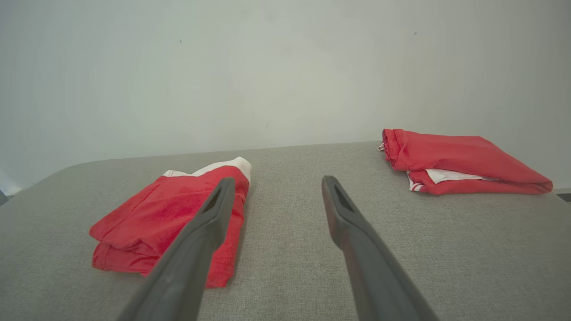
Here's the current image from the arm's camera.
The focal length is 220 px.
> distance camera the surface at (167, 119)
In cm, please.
The surface at (167, 119) sits about 66.0 centimeters away.
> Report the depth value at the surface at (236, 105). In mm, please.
Approximately 624 millimeters.
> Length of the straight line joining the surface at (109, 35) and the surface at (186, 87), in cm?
That's roughly 23.0 centimeters.
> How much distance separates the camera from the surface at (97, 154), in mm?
Estimated at 745 millimeters.
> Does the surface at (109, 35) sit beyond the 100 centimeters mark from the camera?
No.
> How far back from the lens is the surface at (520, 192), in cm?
30.1 centimeters, roughly.
